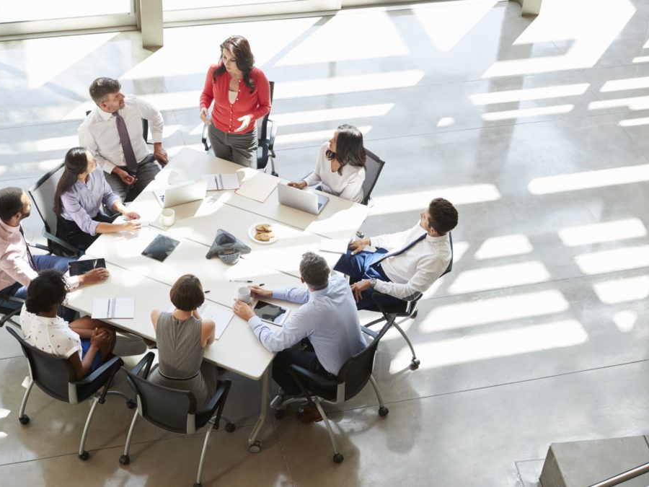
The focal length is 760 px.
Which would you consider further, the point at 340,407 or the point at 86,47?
the point at 86,47

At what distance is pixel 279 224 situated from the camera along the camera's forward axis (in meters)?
5.27

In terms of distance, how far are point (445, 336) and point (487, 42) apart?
14.3 ft

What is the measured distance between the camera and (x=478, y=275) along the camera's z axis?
608 centimetres

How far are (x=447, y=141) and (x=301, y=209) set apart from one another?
2.47 metres

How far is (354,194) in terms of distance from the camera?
555 cm

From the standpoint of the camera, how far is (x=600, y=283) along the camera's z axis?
239 inches

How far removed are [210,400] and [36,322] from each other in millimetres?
1075

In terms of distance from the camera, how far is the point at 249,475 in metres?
4.66

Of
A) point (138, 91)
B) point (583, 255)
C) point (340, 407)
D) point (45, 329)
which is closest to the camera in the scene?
point (45, 329)

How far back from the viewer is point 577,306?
19.3ft

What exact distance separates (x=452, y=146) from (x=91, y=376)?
4.24 meters

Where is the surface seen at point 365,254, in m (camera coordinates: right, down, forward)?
(0.29, 0.08, 5.42)

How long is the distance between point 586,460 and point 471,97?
432 centimetres

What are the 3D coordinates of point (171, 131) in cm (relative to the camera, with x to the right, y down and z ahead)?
(-144, -105, 710)

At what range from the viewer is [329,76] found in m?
7.97

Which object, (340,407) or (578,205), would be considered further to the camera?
(578,205)

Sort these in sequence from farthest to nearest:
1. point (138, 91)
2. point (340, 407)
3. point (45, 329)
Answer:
point (138, 91), point (340, 407), point (45, 329)

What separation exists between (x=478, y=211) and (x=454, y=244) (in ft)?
1.59

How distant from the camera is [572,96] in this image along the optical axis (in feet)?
26.2

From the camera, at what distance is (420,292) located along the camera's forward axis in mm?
4987

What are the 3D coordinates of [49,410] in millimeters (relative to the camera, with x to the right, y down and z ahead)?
(-1778, 1081, 4861)

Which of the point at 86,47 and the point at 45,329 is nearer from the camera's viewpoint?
the point at 45,329
